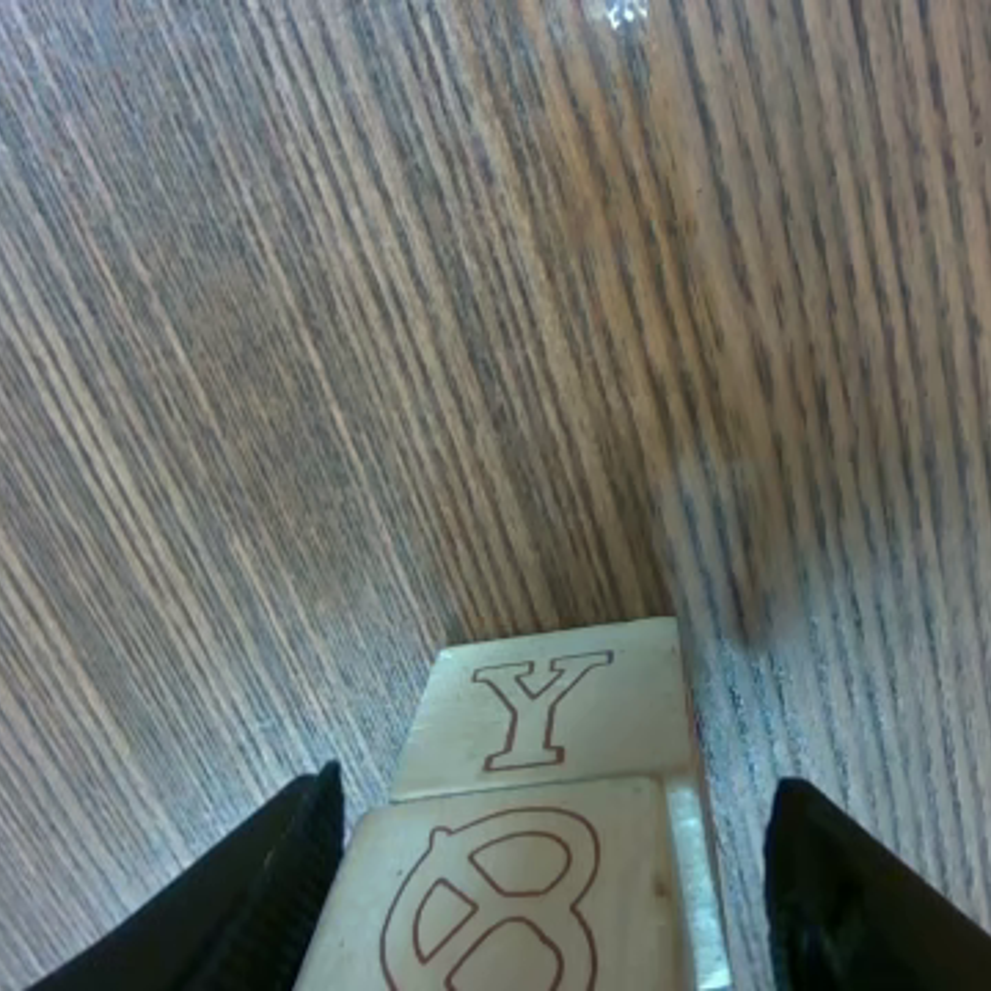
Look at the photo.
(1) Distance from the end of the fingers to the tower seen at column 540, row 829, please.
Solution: 0.017 meters
